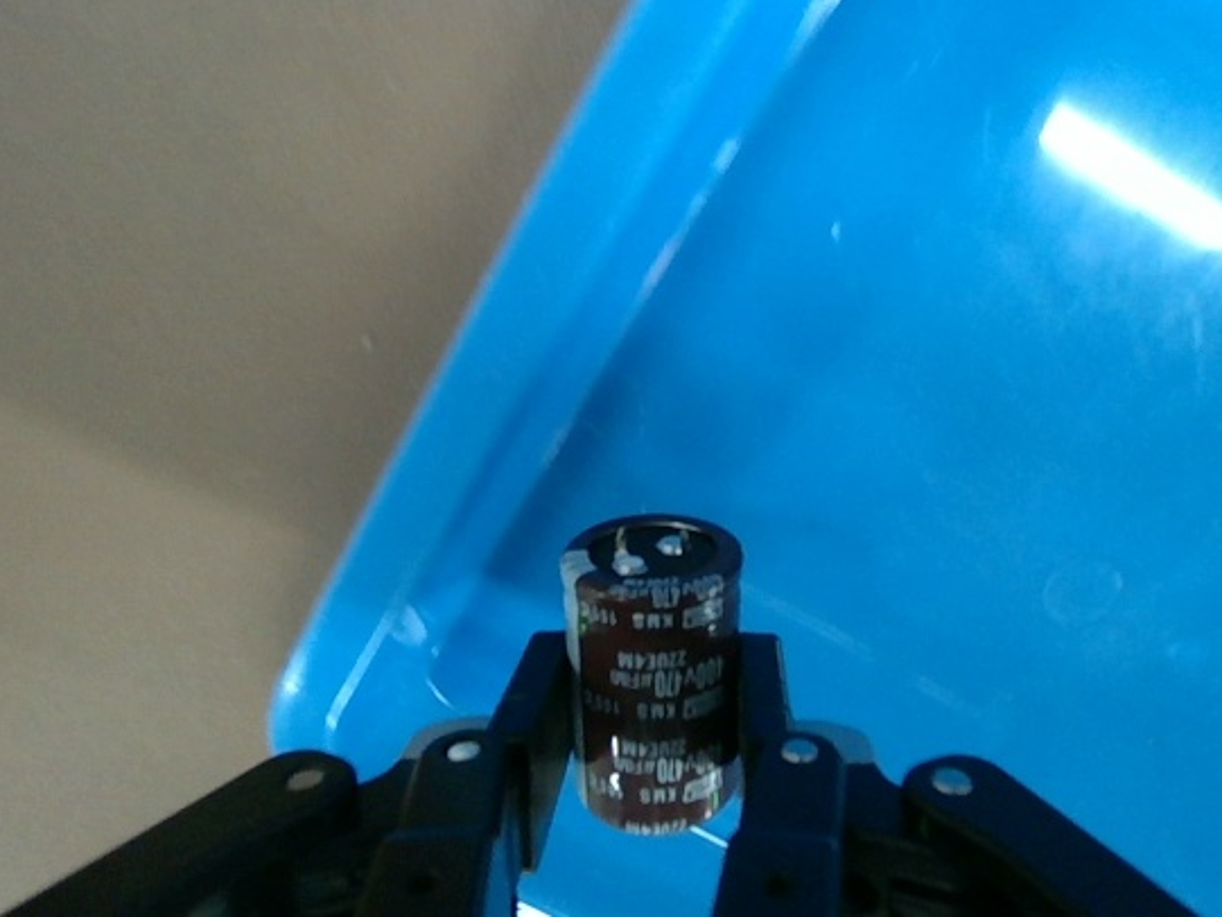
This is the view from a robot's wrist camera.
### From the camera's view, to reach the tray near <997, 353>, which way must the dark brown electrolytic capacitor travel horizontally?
right

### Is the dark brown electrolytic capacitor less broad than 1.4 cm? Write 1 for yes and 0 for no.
0

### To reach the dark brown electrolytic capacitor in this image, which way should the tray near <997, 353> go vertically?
down

